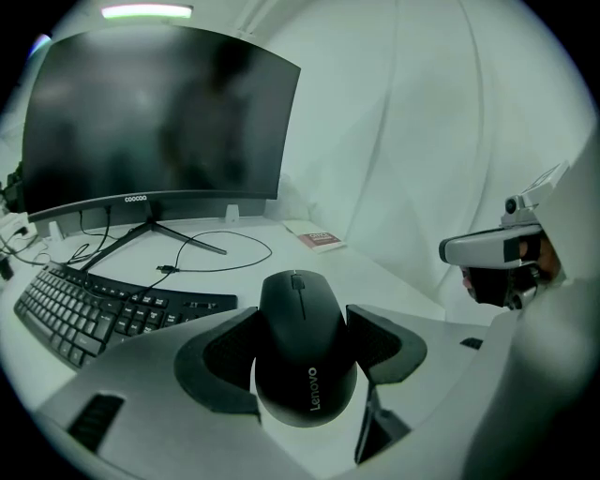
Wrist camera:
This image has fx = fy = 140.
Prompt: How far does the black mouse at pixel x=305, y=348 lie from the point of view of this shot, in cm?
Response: Somewhere near 8.0 centimetres.

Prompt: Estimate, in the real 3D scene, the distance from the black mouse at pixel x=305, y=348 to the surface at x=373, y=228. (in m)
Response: About 0.402 metres apart.

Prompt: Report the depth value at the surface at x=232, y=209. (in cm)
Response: Roughly 39.1 centimetres from the viewpoint.

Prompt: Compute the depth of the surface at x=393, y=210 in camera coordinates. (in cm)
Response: The surface at x=393, y=210 sits about 35.1 centimetres away.

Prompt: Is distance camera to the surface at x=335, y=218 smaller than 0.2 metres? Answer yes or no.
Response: No

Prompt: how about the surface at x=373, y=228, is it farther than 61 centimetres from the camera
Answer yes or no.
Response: No

